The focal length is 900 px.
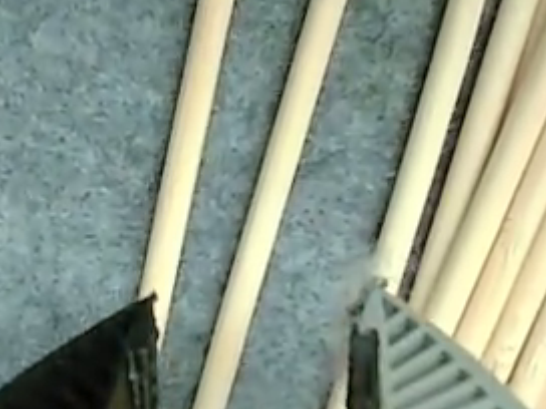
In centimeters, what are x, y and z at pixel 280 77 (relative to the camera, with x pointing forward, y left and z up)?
(14.9, -0.1, 2.1)

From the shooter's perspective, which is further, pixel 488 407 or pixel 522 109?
pixel 522 109

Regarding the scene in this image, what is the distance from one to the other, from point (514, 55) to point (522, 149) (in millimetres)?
15

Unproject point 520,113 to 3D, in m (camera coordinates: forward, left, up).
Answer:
(0.146, -0.039, 0.014)

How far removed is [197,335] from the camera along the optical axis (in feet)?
0.514

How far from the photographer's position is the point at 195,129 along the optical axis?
144mm

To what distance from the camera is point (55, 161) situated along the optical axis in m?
0.149

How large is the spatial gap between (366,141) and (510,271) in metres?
0.031

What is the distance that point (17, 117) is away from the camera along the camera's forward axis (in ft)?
0.483

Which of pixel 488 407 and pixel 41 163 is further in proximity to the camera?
pixel 41 163

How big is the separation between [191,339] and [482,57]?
0.068 metres

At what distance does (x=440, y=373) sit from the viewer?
0.112 meters

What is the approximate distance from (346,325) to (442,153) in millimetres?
34

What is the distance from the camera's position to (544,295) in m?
0.152

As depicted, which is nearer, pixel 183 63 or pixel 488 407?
pixel 488 407

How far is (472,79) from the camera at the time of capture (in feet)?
0.489

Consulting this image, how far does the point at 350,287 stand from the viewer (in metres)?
0.157

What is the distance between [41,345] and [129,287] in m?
0.019

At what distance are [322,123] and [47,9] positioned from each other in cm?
4.9

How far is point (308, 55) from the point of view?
144 millimetres

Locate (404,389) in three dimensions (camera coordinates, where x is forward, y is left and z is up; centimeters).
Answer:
(10.8, -1.5, -2.2)
